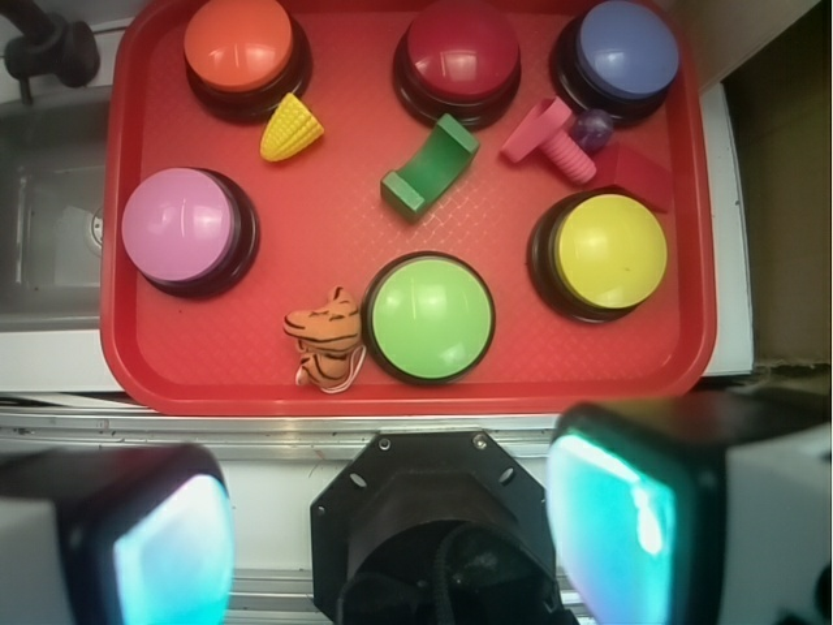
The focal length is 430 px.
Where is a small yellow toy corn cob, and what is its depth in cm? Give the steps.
Position in the image: (290, 129)
Endpoints: (259, 153), (309, 110)
Apparent size = sqrt((309 - 259)**2 + (153 - 110)**2) = 66 px
Real size ~ 4.2 cm
Depth = focal length * real size / apparent size = 430 * 4.2 / 66 = 27.4 cm
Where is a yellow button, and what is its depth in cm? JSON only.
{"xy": [608, 251], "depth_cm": 25.6}
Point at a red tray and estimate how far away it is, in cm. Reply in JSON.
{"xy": [234, 370], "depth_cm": 27.8}
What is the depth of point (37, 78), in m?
0.29
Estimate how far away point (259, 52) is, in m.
0.26
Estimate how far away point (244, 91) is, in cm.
26.4
